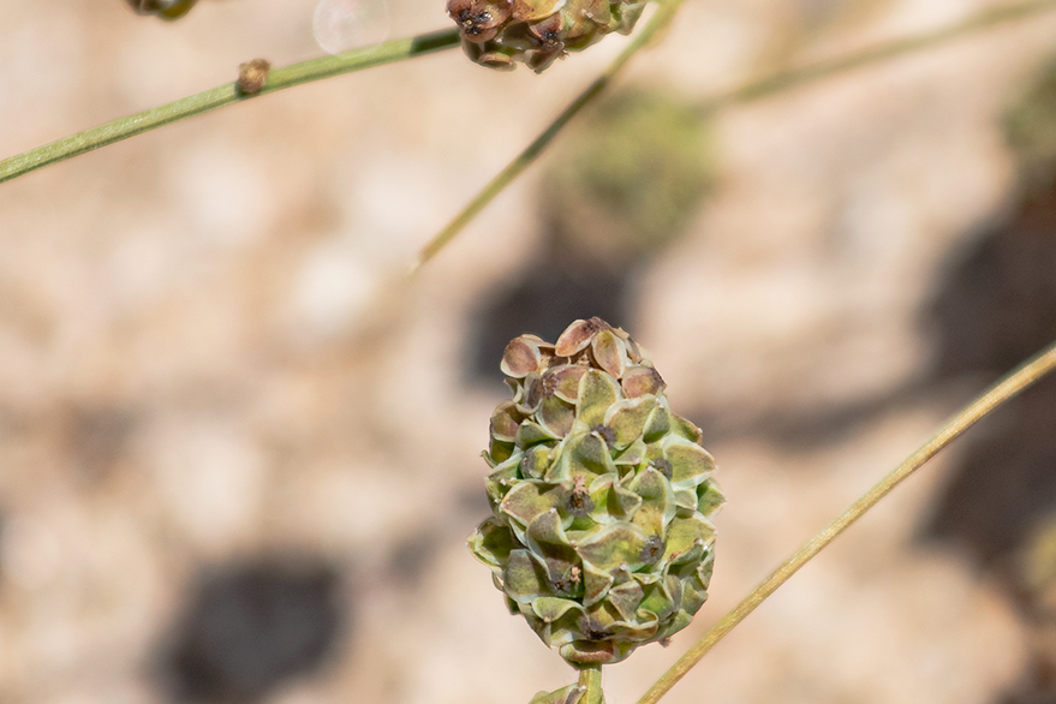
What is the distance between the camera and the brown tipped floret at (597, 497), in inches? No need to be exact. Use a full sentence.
Along the camera's viewing axis, the brown tipped floret at (597, 497) is 4in out.
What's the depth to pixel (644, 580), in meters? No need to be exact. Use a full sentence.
Looking through the camera, pixel (644, 580) is about 0.09m away.
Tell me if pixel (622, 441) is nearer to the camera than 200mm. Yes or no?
Yes.
